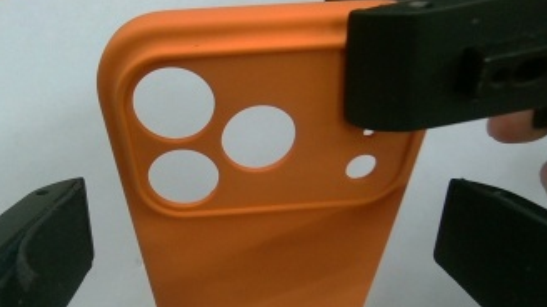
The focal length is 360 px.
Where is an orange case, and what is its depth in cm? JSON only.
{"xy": [262, 254], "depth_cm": 11.0}
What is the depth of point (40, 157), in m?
0.235
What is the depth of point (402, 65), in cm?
6.3
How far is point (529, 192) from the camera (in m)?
0.317
